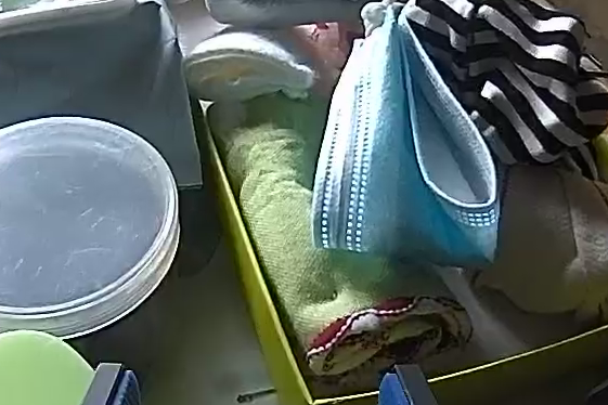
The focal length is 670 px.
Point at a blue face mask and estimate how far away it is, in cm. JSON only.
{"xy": [399, 160], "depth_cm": 18.2}
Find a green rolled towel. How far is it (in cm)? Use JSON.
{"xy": [279, 224], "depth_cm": 19.4}
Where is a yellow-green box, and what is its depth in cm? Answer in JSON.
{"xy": [479, 379], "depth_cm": 17.3}
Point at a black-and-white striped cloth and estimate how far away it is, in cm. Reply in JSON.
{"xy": [529, 74], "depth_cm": 18.8}
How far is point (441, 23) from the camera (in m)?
0.205
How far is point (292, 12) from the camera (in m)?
0.243
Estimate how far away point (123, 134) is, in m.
0.186
